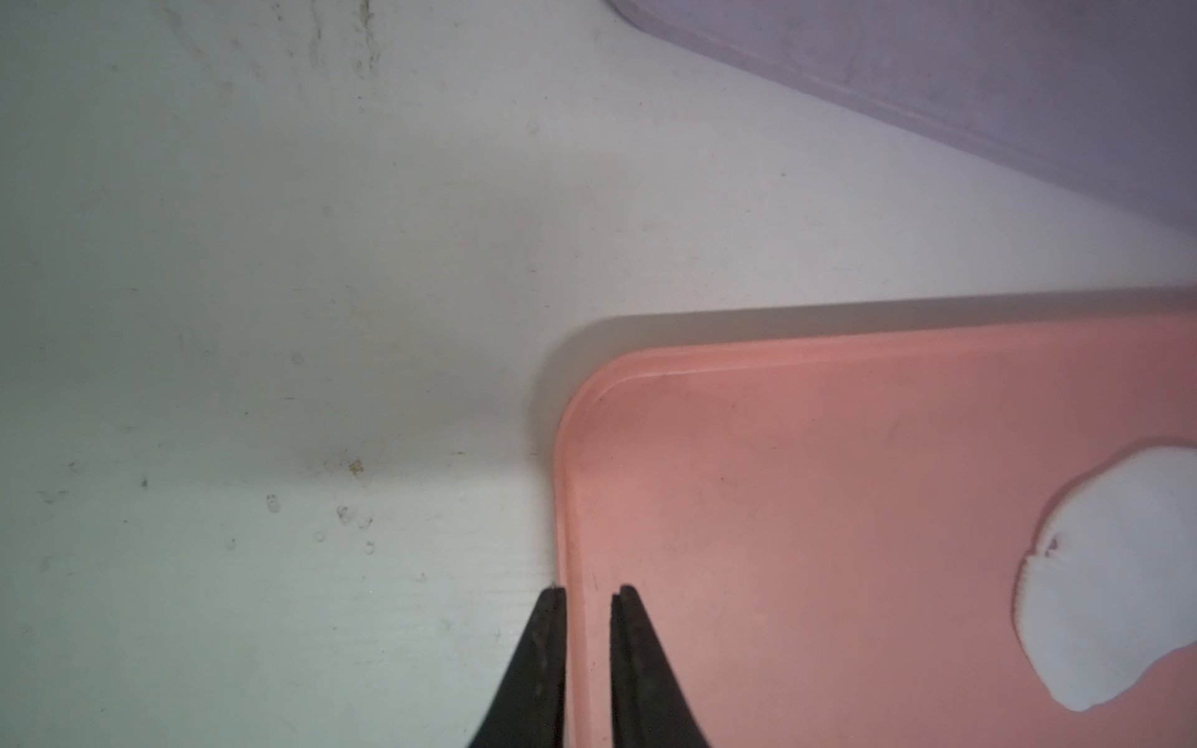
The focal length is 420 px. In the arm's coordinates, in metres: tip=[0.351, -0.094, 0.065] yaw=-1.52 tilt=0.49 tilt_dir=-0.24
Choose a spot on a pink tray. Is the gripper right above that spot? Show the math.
Pink tray: at (812, 489)
Spot straight below the gripper: (570, 517)
Error right in the image ≈ 0.094 m
Error up in the image ≈ 0.006 m
Image right, in the arm's axes = (cos(yaw), sin(yaw)) = (cos(-1.52), sin(-1.52)) = (0.051, -0.999)
Image up, in the arm's axes = (-sin(yaw), cos(yaw)) = (0.999, 0.051)
Move = error right × image right + error up × image up = 0.094 × (0.051, -0.999) + 0.006 × (0.999, 0.051) = (0.011, -0.094) m
Goal = tip + move = (0.351, -0.094) + (0.011, -0.094) = (0.362, -0.188) m
Distance to move = √(0.011² + (-0.094)²) = 0.095 m
Lined up (within 0.02 m)? 0.095 ≥ 0.02, so no
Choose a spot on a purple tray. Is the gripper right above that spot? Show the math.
Purple tray: at (1057, 86)
Spot straight below the gripper: (570, 517)
Error right in the image ≈ 0.200 m
Error up in the image ≈ 0.157 m
Image right, in the arm's axes = (cos(yaw), sin(yaw)) = (cos(-1.52), sin(-1.52)) = (0.051, -0.999)
Image up, in the arm's axes = (-sin(yaw), cos(yaw)) = (0.999, 0.051)
Move = error right × image right + error up × image up = 0.200 × (0.051, -0.999) + 0.157 × (0.999, 0.051) = (0.167, -0.192) m
Goal = tip + move = (0.351, -0.094) + (0.167, -0.192) = (0.518, -0.286) m
Distance to move = √(0.167² + (-0.192)²) = 0.254 m
Lined up (within 0.02 m)? 0.254 ≥ 0.02, so no
